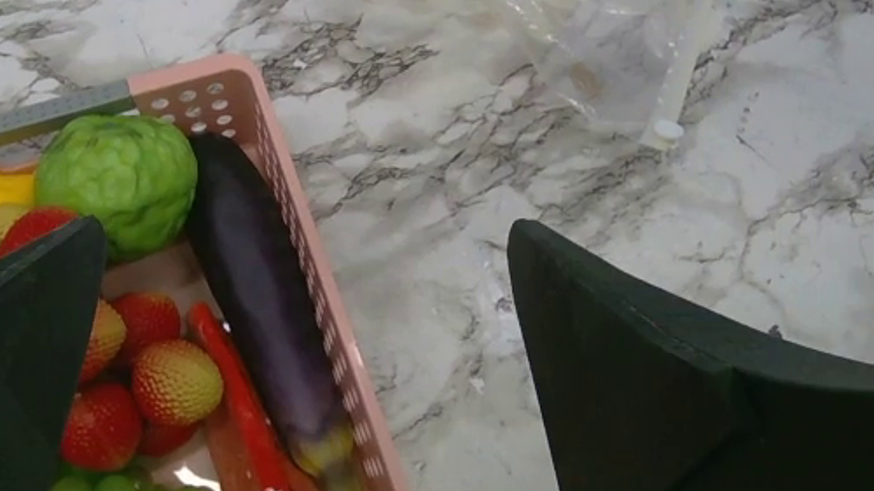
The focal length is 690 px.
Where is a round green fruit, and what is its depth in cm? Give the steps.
Location: (117, 179)
Edge pixels: (58, 131), (184, 222)
Span in pixels = √((184 − 58)² + (222 − 131)²) = 155 px
Physical span ≈ 7.2 cm
Distance = focal length × physical span / span in pixels = 690 × 7.2 / 155 = 32.1 cm
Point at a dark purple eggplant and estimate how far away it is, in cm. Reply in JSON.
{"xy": [263, 299], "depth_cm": 33.4}
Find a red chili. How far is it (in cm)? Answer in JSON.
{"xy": [247, 421], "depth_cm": 29.7}
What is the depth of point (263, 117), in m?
0.34
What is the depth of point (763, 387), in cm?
6.2
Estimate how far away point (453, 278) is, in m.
0.39
